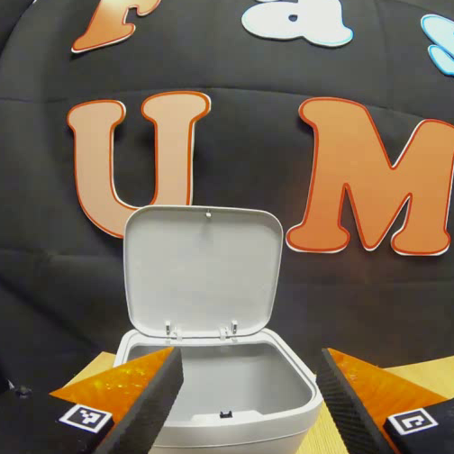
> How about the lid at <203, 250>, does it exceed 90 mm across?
yes
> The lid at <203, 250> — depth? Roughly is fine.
37 cm
